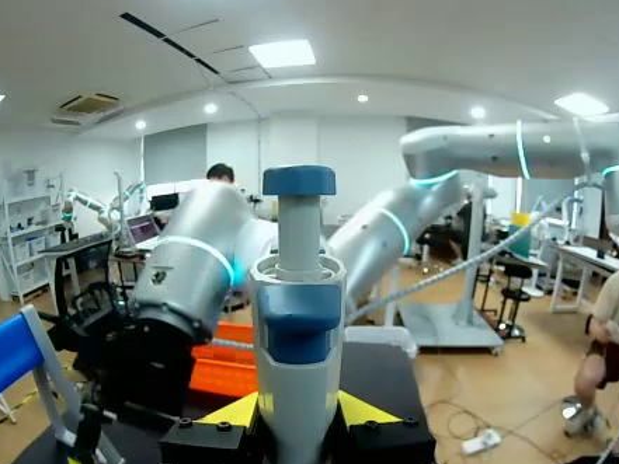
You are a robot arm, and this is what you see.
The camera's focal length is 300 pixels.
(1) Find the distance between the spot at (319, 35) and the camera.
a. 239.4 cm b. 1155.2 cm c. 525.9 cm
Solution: a
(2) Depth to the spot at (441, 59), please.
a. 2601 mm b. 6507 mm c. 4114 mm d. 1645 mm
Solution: a
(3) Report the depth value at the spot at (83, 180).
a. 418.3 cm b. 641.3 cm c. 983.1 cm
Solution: a
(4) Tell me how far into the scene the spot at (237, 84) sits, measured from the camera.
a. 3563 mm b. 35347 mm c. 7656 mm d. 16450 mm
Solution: a
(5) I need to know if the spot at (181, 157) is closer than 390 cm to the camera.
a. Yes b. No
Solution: b
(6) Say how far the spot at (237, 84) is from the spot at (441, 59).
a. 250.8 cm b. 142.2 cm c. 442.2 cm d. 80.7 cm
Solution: a
